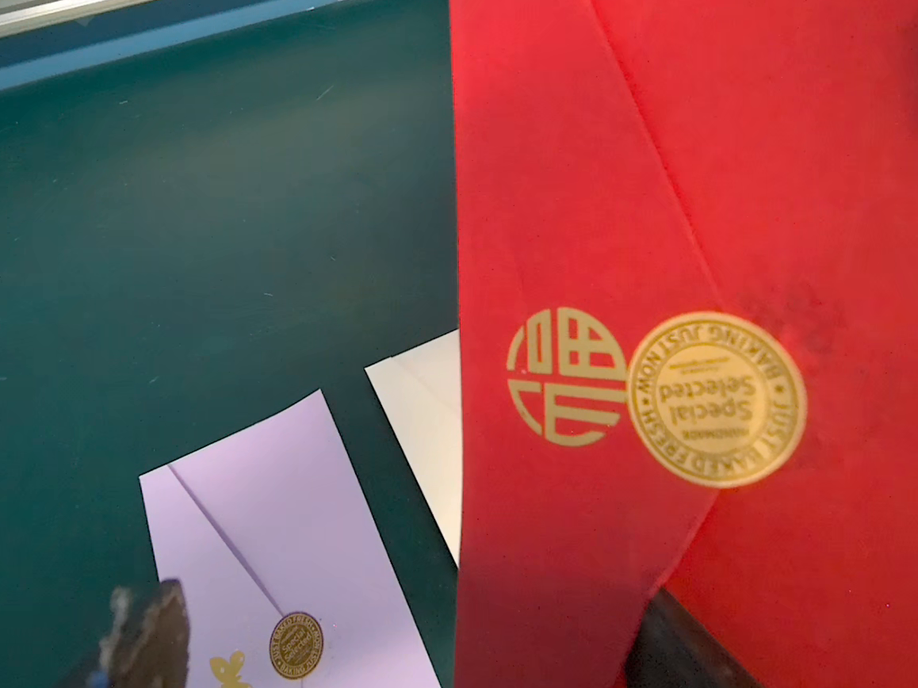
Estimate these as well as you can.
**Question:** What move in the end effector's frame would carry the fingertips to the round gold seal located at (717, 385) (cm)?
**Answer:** The fingertips will meet the round gold seal located at (717, 385) after a gripper-frame move of 5.0 centimetres to the right, 3.6 centimetres up and 0.7 centimetres forward.

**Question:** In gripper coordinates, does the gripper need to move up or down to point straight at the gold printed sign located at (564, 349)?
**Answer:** In the gripper's own frame, pointing straight at the gold printed sign located at (564, 349) requires the gripper to move up.

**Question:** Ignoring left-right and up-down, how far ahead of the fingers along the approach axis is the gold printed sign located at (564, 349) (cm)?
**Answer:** That'd be 2.1 centimetres.

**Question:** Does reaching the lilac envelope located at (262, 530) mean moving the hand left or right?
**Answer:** The answer is left.

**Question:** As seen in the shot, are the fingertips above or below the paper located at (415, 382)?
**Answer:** In the shot, the fingertips are below the paper located at (415, 382).

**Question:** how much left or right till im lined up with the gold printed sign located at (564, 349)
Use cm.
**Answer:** Roughly 3.0 centimetres to the right.

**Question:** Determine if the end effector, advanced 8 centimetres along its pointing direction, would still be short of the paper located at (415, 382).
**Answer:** Yes.

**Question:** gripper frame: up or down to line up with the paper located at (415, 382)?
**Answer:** To aim directly at the paper located at (415, 382), the end effector must shift, in its own frame, down.

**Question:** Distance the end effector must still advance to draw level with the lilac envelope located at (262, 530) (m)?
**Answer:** Something like 0.131 metres.

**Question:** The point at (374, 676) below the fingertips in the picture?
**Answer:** Yes.

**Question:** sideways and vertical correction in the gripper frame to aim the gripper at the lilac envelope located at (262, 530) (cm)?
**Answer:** The in-plane displacement from the gripper axis to the lilac envelope located at (262, 530) amounts to 7.2 centimetres to the left and 14.3 centimetres down.

